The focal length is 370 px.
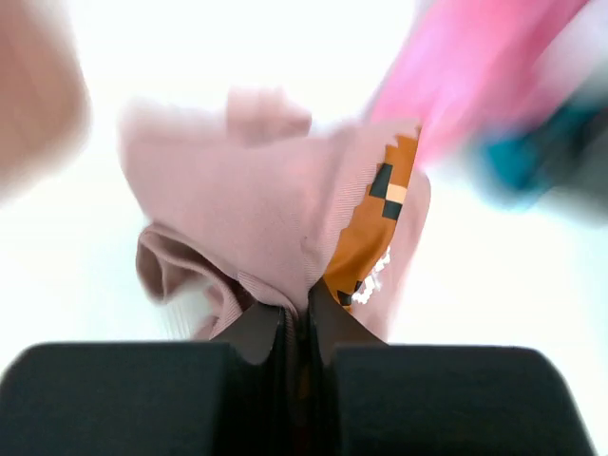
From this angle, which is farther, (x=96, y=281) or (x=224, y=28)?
(x=224, y=28)

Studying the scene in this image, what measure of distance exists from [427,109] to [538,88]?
106 millimetres

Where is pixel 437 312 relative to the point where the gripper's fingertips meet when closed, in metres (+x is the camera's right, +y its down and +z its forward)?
(0.120, 0.053, 0.180)

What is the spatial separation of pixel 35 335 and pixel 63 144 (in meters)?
0.165

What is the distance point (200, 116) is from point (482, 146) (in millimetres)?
264

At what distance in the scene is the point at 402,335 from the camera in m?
0.325

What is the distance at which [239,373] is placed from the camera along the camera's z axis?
1.44 inches

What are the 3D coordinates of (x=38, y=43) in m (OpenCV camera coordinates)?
(-0.218, -0.153, 0.299)

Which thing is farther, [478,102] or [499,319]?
[499,319]

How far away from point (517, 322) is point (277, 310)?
31.2 centimetres

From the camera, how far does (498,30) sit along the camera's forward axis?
11.56 inches

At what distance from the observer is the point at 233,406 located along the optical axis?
3.4 centimetres

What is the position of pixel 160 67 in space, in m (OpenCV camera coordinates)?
(-0.134, -0.151, 0.339)

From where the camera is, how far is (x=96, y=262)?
316 mm

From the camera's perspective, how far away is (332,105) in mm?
345

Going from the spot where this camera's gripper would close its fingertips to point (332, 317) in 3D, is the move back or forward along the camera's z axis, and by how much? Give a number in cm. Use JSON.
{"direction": "back", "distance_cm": 5.5}

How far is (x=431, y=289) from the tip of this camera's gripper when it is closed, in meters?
0.218

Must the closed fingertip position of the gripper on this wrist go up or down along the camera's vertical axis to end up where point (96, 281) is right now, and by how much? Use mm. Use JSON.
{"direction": "down", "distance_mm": 24}

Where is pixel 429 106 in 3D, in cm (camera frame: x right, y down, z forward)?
(10.2, -10.3, 30.3)

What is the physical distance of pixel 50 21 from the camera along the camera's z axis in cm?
32.4

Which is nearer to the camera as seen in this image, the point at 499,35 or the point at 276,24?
the point at 499,35

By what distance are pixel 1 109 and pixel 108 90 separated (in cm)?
10.0

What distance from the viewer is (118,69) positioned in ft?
1.103

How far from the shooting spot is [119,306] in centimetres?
31.3

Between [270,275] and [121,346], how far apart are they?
7.8 centimetres
